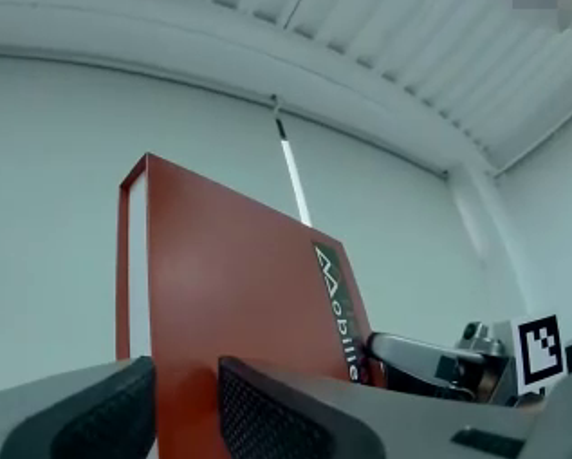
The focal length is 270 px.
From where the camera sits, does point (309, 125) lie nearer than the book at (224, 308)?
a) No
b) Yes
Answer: a
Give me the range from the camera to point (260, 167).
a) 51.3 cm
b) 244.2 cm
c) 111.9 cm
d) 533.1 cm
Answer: c
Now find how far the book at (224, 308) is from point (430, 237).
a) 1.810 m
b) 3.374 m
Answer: a
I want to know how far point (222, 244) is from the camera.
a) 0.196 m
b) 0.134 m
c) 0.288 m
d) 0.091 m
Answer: b
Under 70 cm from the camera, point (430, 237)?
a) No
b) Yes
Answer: a
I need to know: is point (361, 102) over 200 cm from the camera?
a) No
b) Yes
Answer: a
